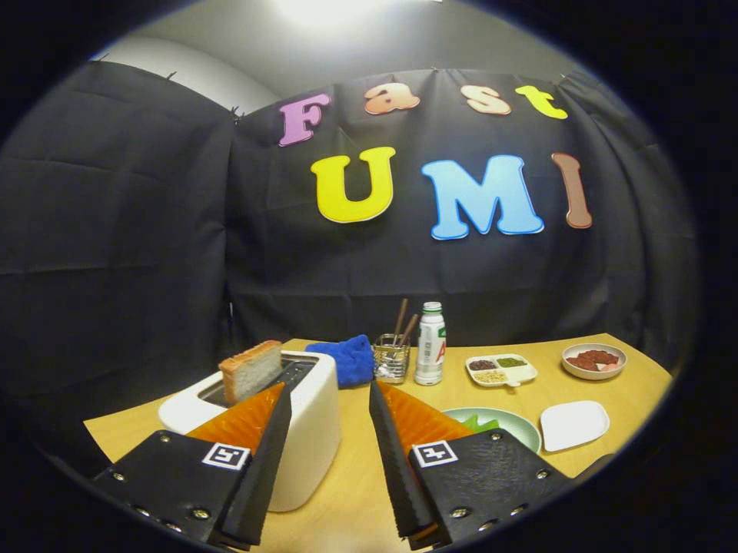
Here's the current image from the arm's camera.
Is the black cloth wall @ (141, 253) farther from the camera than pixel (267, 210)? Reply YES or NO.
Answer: NO
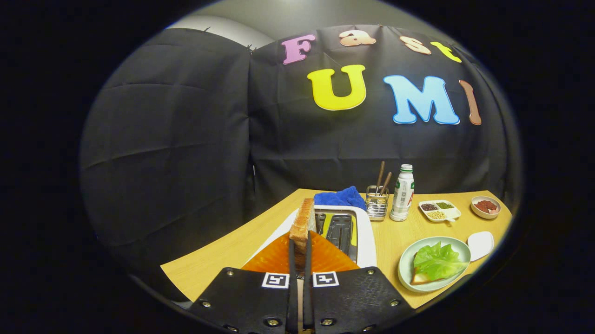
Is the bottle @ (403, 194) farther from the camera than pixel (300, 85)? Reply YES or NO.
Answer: NO
